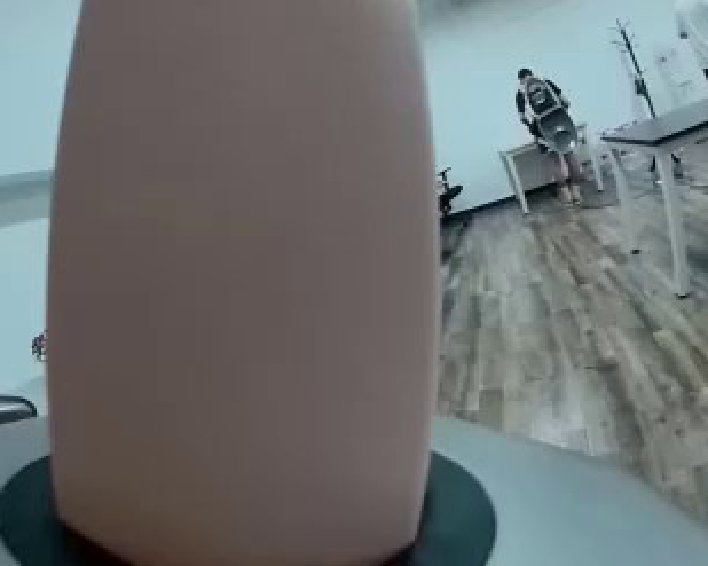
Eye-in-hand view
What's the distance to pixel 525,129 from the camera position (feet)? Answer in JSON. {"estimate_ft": 13.8}
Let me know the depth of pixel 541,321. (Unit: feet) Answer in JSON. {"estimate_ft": 6.4}
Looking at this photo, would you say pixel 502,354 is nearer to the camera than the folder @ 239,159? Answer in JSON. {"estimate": false}
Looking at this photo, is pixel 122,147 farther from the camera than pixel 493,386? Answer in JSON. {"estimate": false}
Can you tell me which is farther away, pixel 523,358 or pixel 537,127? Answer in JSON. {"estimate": "pixel 537,127"}
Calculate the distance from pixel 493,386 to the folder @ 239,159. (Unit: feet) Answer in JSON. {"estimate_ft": 5.8}
